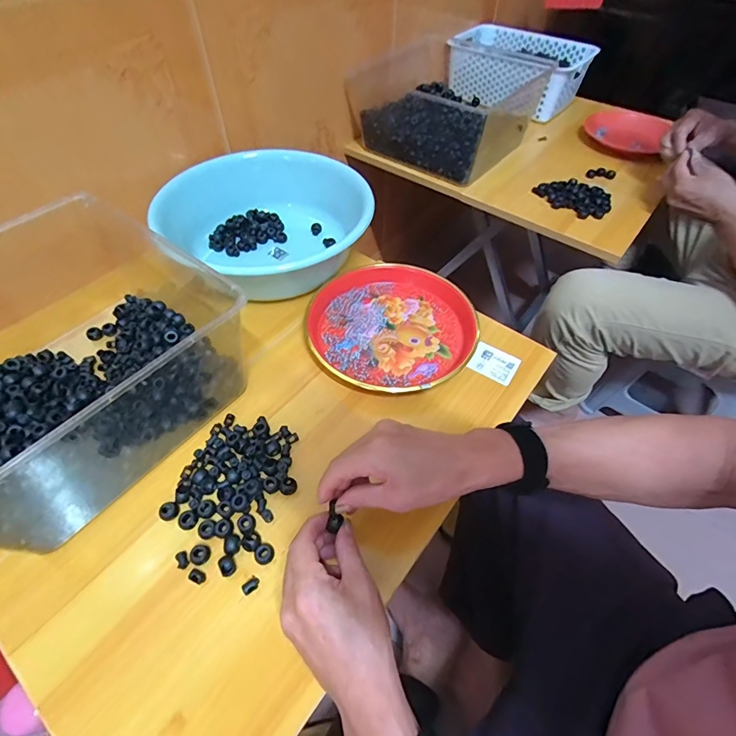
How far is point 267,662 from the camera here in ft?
1.134

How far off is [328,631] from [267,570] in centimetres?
10.6

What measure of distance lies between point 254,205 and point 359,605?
23.99 inches

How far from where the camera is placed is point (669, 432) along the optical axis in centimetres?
34.9

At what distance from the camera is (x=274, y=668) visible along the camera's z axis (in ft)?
1.130

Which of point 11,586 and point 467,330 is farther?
point 467,330

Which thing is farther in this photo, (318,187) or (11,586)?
(318,187)

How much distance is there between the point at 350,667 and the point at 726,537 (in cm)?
56.9

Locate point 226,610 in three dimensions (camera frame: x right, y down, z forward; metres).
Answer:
(-0.124, 0.212, 0.363)

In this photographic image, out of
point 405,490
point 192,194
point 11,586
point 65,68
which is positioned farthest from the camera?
point 192,194

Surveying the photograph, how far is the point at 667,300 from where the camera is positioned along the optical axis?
26.15 inches

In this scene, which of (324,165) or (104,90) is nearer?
(104,90)

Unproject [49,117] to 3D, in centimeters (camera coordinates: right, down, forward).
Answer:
(-36.7, -28.8, 47.8)

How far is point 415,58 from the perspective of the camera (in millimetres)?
873

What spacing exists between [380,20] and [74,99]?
0.585m

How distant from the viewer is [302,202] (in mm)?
671

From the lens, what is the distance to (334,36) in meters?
0.813

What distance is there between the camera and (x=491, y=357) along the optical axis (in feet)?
1.757

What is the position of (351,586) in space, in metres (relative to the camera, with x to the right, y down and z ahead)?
(-0.013, 0.173, 0.328)

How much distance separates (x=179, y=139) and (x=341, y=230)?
0.865 ft

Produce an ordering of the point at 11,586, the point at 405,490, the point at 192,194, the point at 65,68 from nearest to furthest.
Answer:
the point at 405,490, the point at 11,586, the point at 65,68, the point at 192,194

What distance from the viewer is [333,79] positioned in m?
0.873

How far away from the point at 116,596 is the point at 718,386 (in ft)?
3.264
